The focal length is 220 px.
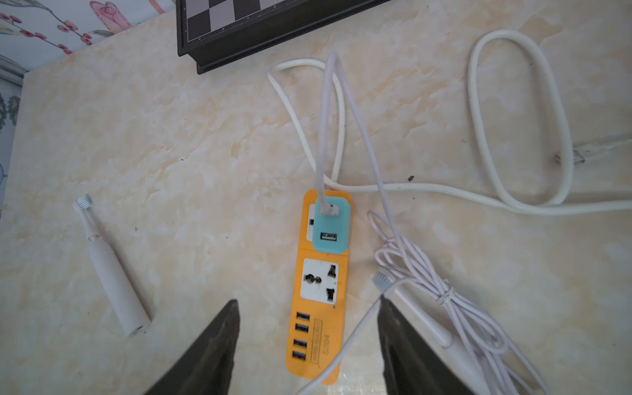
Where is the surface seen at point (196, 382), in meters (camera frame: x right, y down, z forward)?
(-0.031, 0.050, 0.061)

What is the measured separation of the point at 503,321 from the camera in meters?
0.193

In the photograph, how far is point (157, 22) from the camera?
0.375m

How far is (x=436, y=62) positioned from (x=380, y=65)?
6.0 cm

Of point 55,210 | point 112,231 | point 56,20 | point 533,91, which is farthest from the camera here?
point 56,20

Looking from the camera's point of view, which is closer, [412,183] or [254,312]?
[412,183]

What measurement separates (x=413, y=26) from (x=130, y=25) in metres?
0.487

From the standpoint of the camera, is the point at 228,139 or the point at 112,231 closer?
the point at 228,139

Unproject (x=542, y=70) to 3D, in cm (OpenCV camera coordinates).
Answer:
(22.6, -10.7, 21.2)

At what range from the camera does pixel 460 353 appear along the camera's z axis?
0.183 meters

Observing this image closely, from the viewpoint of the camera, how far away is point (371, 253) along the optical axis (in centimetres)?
22.8

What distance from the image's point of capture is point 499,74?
0.227 meters

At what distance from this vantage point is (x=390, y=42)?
0.263 meters

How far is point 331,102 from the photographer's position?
0.270m

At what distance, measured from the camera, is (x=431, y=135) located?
0.766ft

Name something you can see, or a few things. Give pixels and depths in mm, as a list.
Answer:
- orange power strip (319, 290): 204 mm
- teal USB adapter (331, 226): 169 mm
- white electric toothbrush (112, 276): 277 mm

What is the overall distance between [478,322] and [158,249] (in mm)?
358

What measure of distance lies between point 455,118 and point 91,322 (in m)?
0.513
